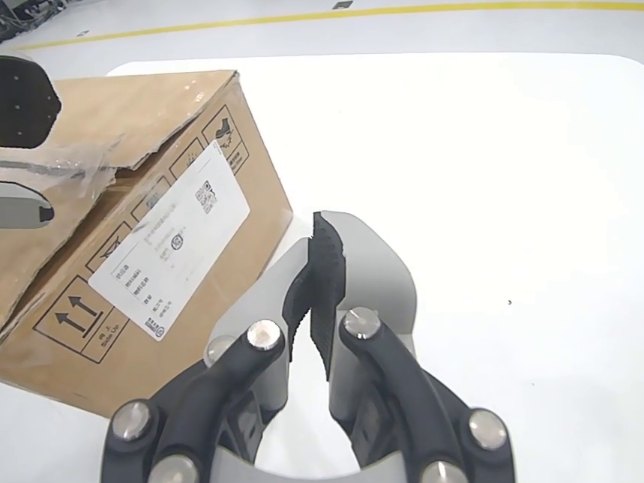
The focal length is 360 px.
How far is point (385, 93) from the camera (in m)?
0.49
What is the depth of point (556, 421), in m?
0.22
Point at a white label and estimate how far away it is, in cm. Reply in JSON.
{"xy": [169, 232], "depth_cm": 23.5}
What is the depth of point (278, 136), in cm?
49.1
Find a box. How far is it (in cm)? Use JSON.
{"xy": [0, 278], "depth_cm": 18.2}
